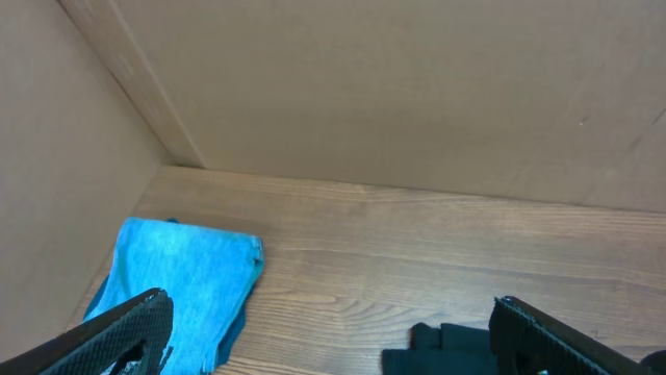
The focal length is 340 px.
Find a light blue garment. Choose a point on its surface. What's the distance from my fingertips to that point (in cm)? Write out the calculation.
Where the fingertips would meet: at (331, 308), depth ≈ 9.5 cm
Light blue garment: at (200, 261), depth ≈ 55.5 cm
Forward = object depth - fingertip depth = 55.5 - 9.5 = 46.0 cm
Right of the fingertips ≈ -22.0 cm
Down from the fingertips ≈ 8.8 cm
Distance = √(forward² + right² + down²) = √(46.0² + (-22.0)² + 8.8²) = 51.7 cm
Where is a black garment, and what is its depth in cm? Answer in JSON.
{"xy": [450, 348], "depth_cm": 52.5}
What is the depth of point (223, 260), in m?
0.554
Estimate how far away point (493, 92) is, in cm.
50.6
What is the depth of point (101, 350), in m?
0.068
